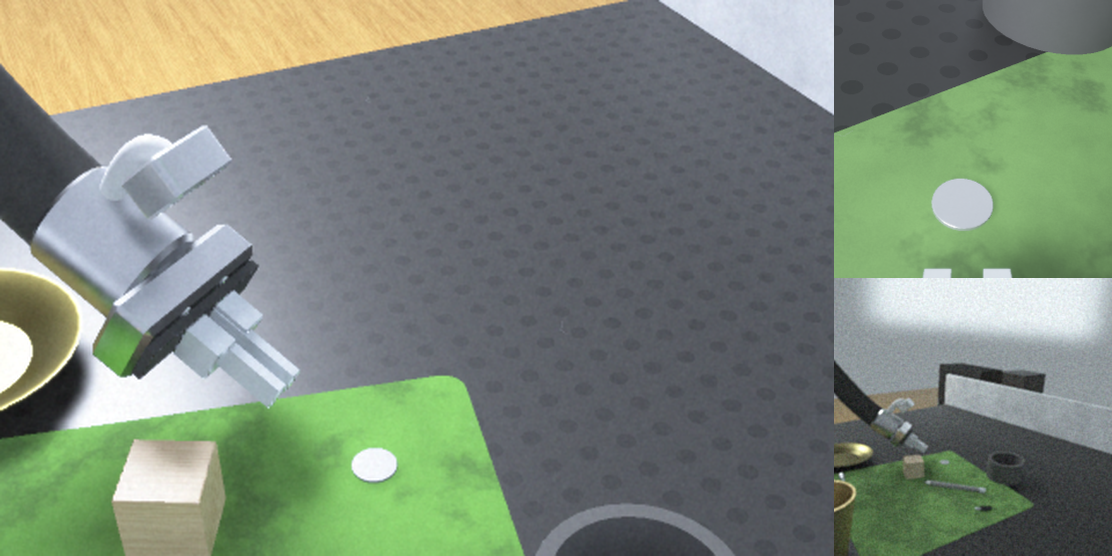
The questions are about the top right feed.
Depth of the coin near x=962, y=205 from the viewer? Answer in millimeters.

I'd estimate 164 millimeters.

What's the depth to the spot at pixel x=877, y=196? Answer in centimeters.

Close to 16.5 centimeters.

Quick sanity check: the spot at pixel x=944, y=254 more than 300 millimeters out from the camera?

nope

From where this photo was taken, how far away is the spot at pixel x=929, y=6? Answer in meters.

Roughly 0.271 meters from the viewpoint.

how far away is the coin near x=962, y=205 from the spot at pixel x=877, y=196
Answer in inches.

The distance is about 1.3 inches.

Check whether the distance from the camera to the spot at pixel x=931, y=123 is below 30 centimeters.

yep

